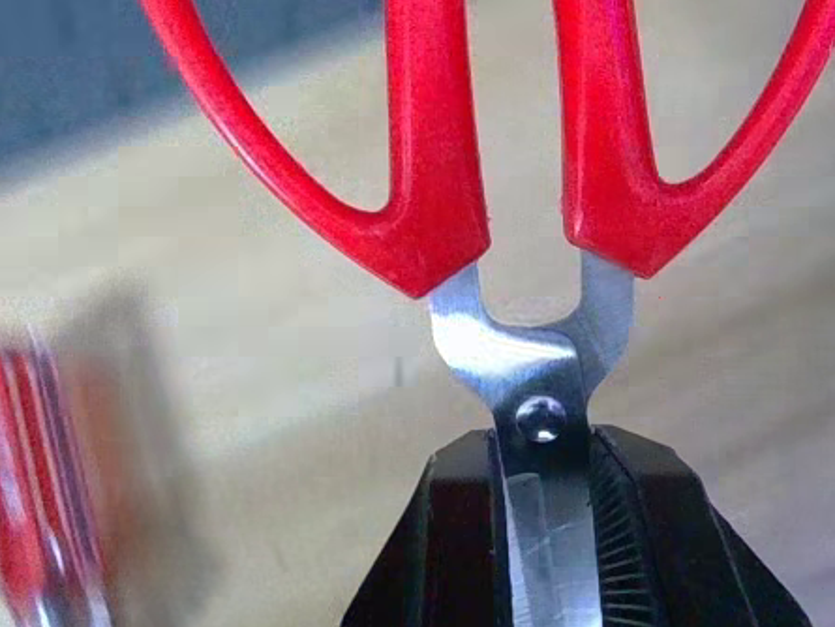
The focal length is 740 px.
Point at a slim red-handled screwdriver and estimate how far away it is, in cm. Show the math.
Position in the image: (44, 500)
Edges: (4, 600), (105, 578)
Apparent span = sqrt((105 - 4)^2 + (600 - 578)^2) = 103 px
True span ≈ 2.4 cm
Depth = focal length * true span / apparent span = 740 * 2.4 / 103 = 17.2 cm
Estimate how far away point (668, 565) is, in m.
0.070
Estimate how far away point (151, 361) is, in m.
0.191
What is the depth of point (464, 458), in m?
0.090
